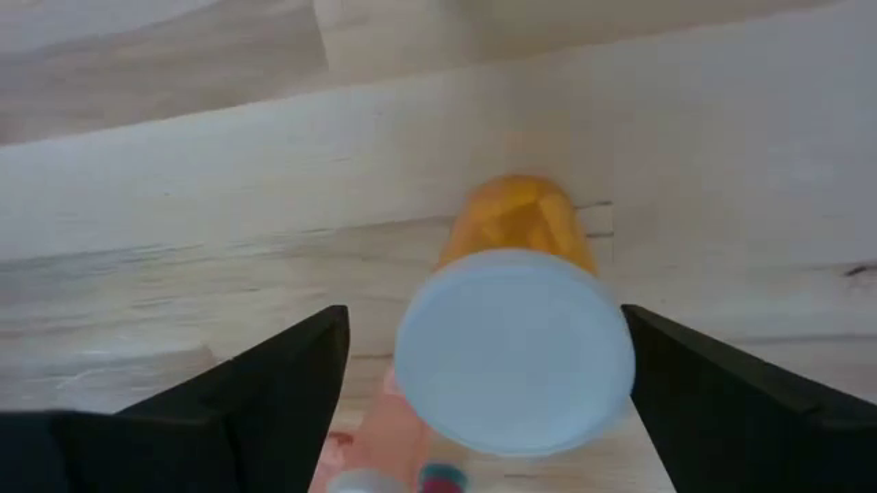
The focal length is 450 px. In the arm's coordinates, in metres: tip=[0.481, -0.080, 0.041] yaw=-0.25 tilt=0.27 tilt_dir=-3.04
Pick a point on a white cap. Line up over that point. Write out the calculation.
White cap: pixel (514, 348)
Going straight down, the gripper lands at: (486, 324)
Offset right in the picture ≈ 0.009 m
Offset up in the picture ≈ 0.015 m, ignoring height (the point only appears below the landing spot because of the viewpoint)
Picture right, in the arm's axes = (cos(yaw), sin(yaw)) = (cos(-0.25), sin(-0.25)) = (0.969, -0.247)
Picture up, in the arm's axes = (-sin(yaw), cos(yaw)) = (0.247, 0.969)
Move = offset right · picture right + offset up · picture up = 0.009 · (0.969, -0.247) + 0.015 · (0.247, 0.969) = (0.012, 0.012) m
Goal = tip + move = (0.481, -0.080) + (0.012, 0.012) = (0.493, -0.068) m
Distance to move = √(0.012² + 0.012²) = 0.017 m
Lined up before the move (within 0.02 m)? 0.017 < 0.02, so yes
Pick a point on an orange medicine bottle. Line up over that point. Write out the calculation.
Orange medicine bottle: pixel (518, 218)
Going straight down, the gripper lands at: (486, 324)
Offset right in the picture ≈ 0.004 m
Offset up in the picture ≈ 0.021 m
Picture right, in the arm's axes = (cos(yaw), sin(yaw)) = (cos(-0.25), sin(-0.25)) = (0.969, -0.247)
Picture up, in the arm's axes = (-sin(yaw), cos(yaw)) = (0.247, 0.969)
Move = offset right · picture right + offset up · picture up = 0.004 · (0.969, -0.247) + 0.021 · (0.247, 0.969) = (0.009, 0.019) m
Goal = tip + move = (0.481, -0.080) + (0.009, 0.019) = (0.490, -0.061) m
Distance to move = √(0.009² + 0.019²) = 0.021 m
Lined up before the move (within 0.02 m)? 0.021 ≥ 0.02, so no
